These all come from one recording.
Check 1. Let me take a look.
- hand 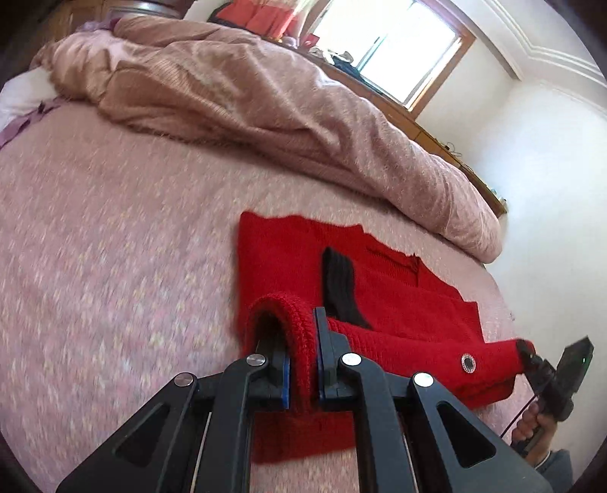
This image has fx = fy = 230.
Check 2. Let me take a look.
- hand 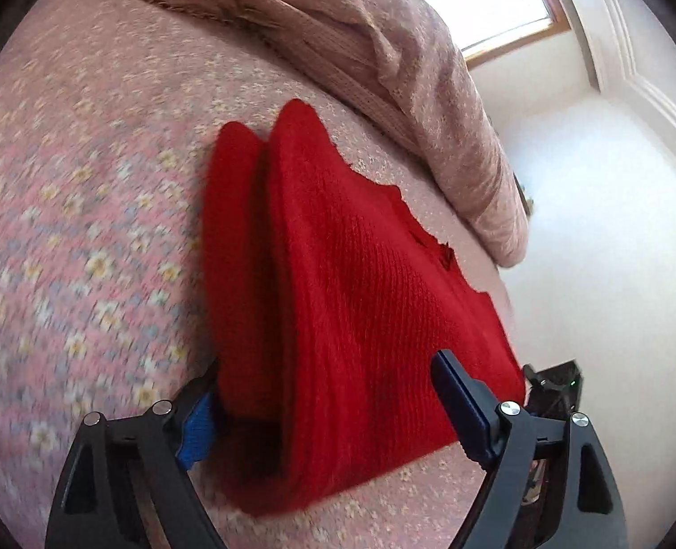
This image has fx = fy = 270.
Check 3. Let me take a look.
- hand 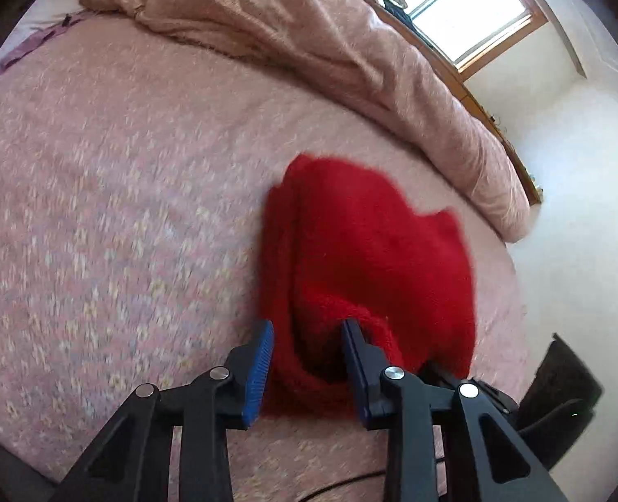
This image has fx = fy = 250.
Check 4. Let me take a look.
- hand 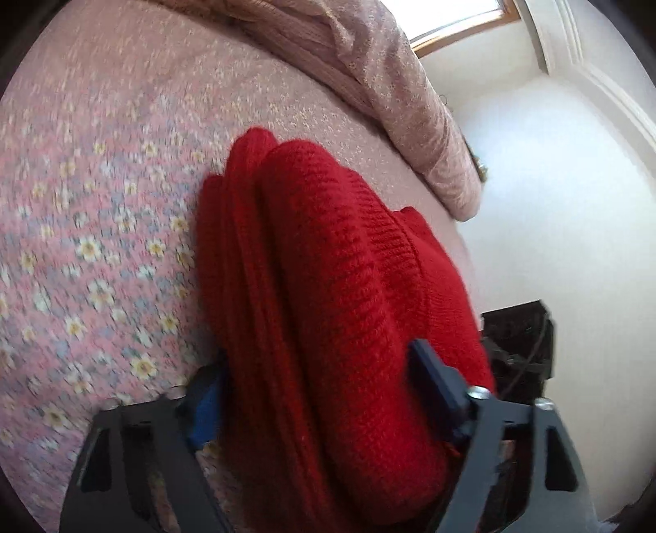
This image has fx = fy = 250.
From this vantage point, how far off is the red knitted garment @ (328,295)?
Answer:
0.075 metres
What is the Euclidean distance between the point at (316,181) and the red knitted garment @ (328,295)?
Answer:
0.040 metres
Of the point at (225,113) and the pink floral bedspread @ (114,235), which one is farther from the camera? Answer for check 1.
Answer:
the point at (225,113)
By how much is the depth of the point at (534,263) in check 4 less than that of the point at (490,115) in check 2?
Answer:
0.670 metres
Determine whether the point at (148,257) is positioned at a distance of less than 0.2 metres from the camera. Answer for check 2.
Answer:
yes
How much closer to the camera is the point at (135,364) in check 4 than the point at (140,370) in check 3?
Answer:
0.039 metres
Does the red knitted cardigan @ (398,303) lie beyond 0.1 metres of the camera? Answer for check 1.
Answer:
yes
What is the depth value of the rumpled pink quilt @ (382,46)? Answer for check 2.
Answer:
0.207 metres
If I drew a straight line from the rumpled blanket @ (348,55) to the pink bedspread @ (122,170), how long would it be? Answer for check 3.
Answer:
0.372 metres
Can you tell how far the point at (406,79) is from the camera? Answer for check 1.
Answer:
1.878 metres
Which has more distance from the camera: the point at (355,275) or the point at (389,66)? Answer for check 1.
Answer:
the point at (389,66)
